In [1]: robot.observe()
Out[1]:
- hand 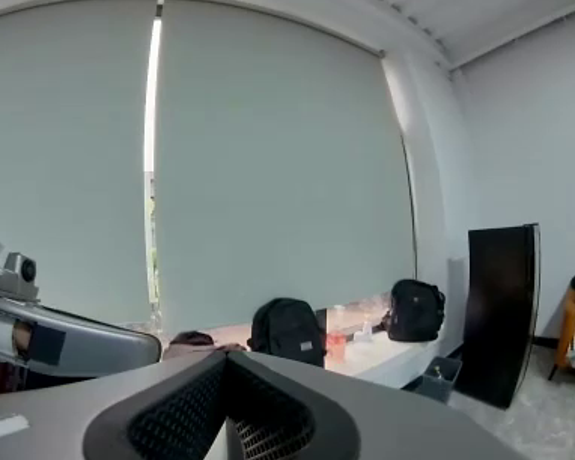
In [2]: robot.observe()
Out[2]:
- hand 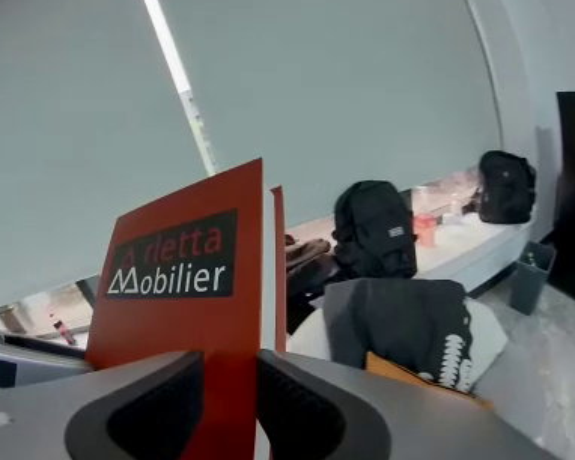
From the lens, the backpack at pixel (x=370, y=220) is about 93.1 centimeters away.
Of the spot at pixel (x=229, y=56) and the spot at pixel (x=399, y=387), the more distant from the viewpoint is the spot at pixel (x=229, y=56).
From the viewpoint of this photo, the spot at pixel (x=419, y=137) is 102.7 centimeters away.
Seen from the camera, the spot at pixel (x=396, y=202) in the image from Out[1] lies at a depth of 161.3 centimeters.
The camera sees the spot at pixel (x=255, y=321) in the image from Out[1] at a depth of 100.4 centimeters.
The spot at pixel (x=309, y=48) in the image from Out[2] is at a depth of 79.1 centimeters.
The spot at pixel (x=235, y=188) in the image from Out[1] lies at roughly 100.8 centimeters from the camera.
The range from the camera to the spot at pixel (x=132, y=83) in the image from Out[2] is 64.0 centimeters.
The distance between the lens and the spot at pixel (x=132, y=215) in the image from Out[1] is 77.6 centimeters.
